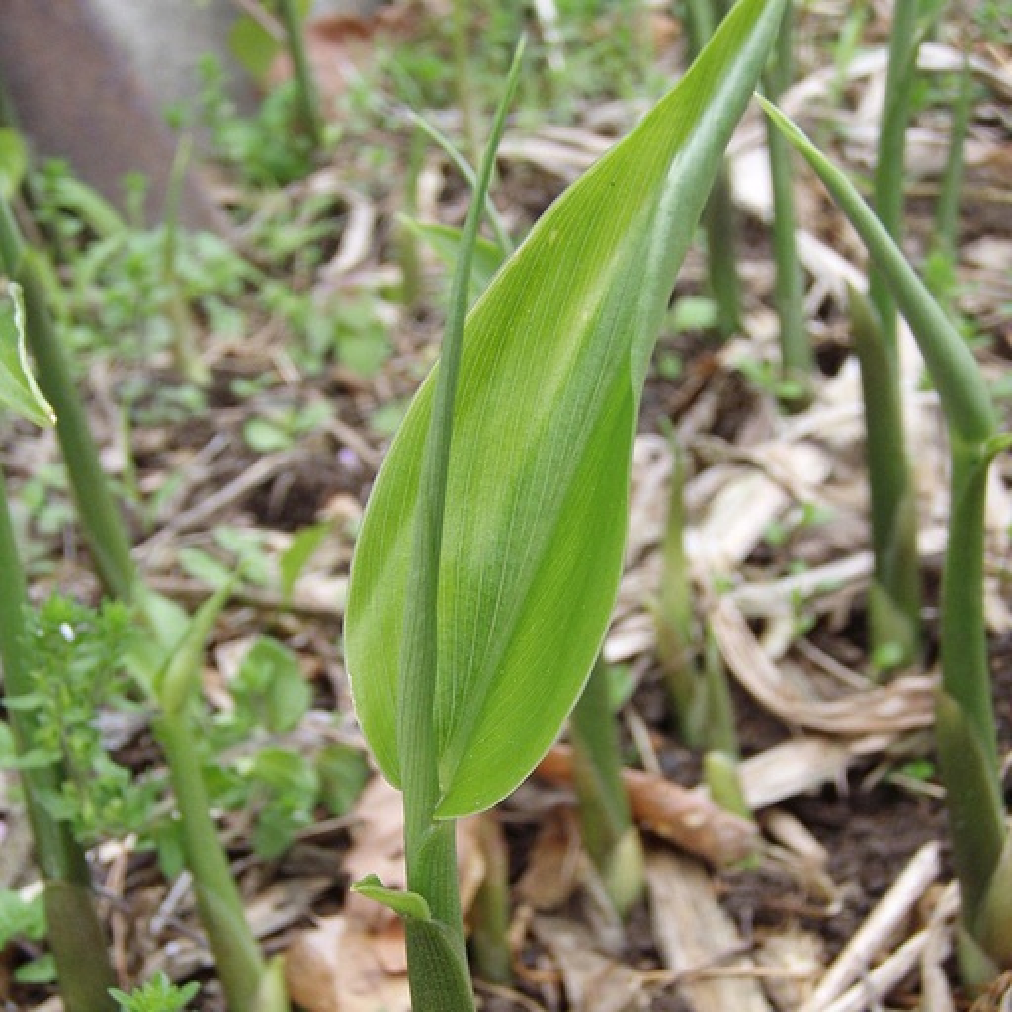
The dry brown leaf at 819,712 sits 682 mm from the camera.
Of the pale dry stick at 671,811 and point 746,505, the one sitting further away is point 746,505.
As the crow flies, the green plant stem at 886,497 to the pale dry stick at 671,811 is 118 mm.
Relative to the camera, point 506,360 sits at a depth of 480 mm.
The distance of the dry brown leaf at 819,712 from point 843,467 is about 145 mm.
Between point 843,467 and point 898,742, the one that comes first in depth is point 898,742.
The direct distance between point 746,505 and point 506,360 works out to 314 mm.
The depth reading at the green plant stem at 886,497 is 651 mm.
